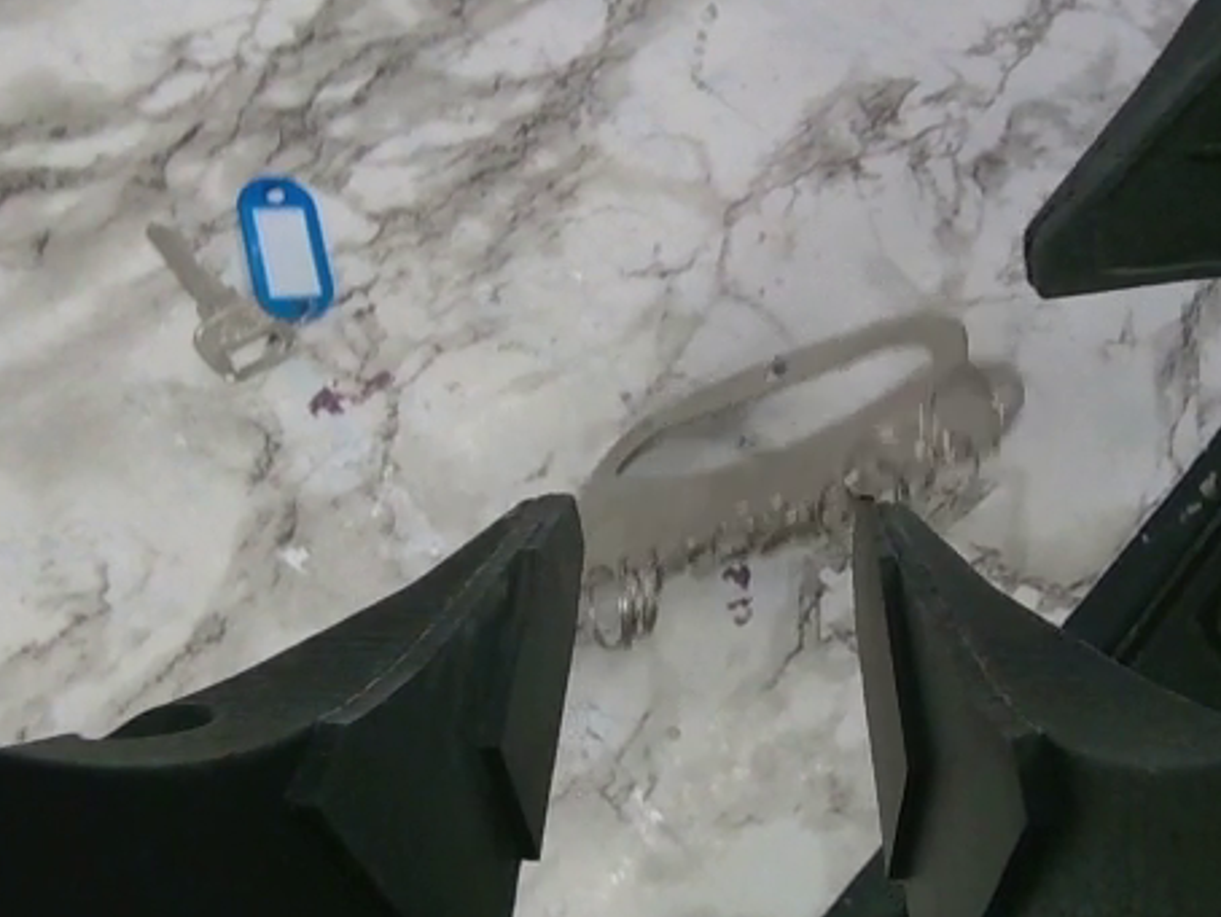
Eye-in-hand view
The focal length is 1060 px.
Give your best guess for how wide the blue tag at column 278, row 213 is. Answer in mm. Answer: Close to 22 mm.
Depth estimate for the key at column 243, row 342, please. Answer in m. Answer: It's 0.299 m away.
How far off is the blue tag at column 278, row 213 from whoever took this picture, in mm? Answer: Depth: 317 mm.
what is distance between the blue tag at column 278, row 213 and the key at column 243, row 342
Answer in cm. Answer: About 4.4 cm, straight-line.
